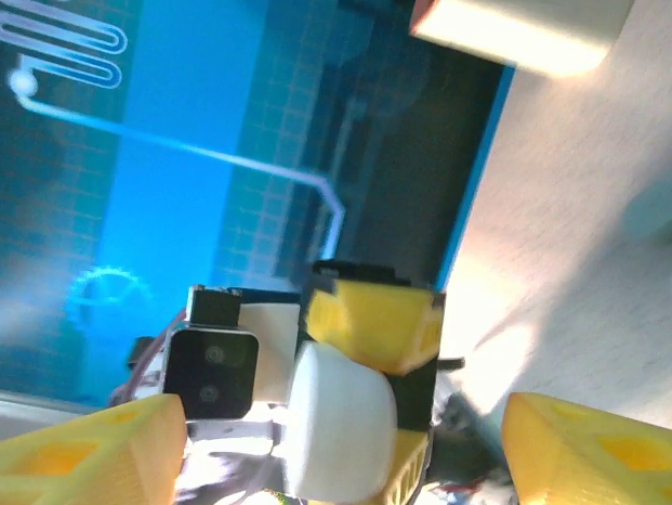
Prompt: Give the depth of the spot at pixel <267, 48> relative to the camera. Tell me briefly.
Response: About 27.4 inches from the camera.

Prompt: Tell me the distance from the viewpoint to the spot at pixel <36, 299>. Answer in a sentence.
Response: The depth is 29.2 inches.

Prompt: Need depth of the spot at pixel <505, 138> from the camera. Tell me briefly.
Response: 25.5 inches from the camera.

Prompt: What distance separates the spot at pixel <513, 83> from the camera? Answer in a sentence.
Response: It's about 26.3 inches away.

